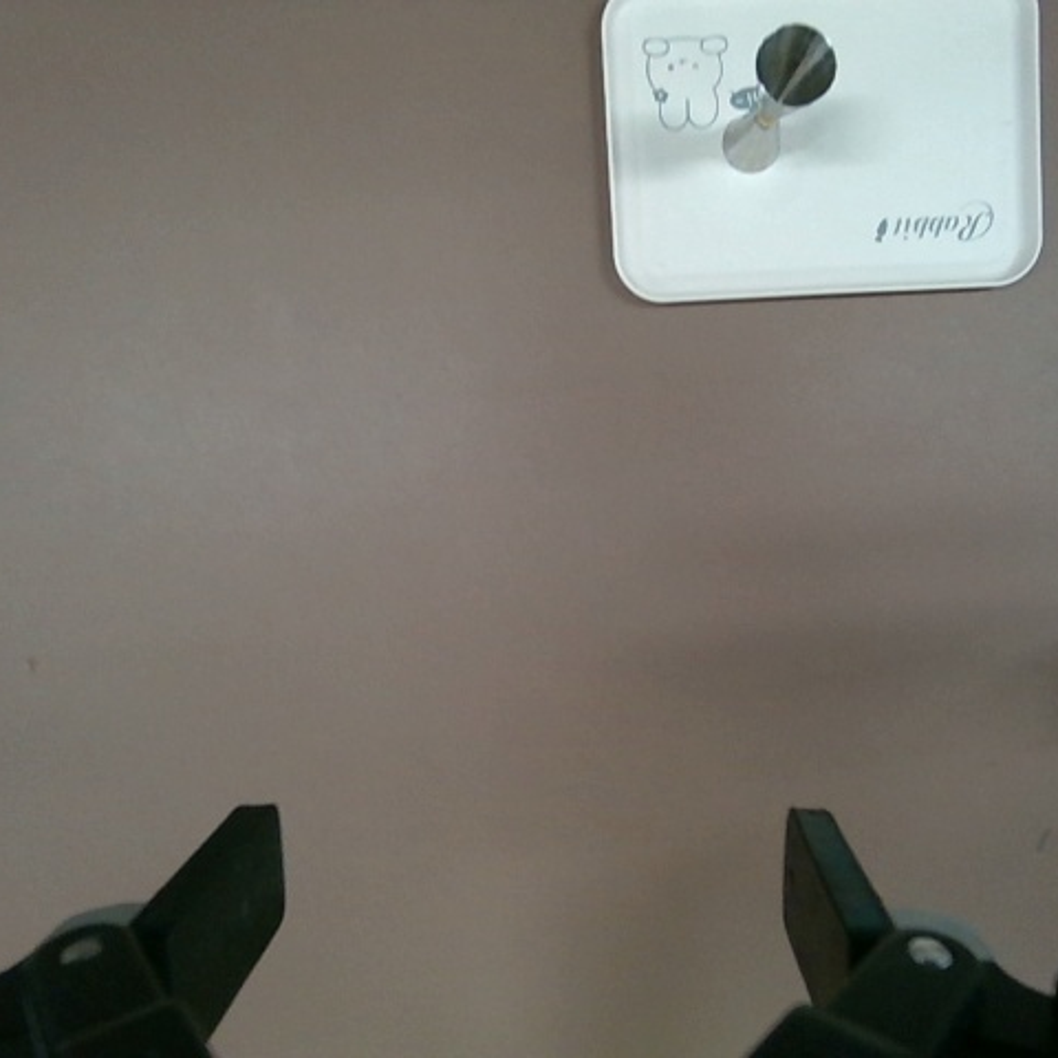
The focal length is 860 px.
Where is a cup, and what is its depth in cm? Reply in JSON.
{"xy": [770, 98], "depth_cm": 51.6}
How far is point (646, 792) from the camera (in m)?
0.64
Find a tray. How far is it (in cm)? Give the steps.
Pixel: (935, 135)
Edges: (606, 152), (1038, 146)
Span in the image = sqrt((1038 - 606)^2 + (152 - 146)^2) = 432 px
Real span ≈ 31.3 cm
Distance from the camera = focal length * real span / span in the image = 860 * 31.3 / 432 = 62.3 cm
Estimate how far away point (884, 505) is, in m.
0.63
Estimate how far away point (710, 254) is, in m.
0.61
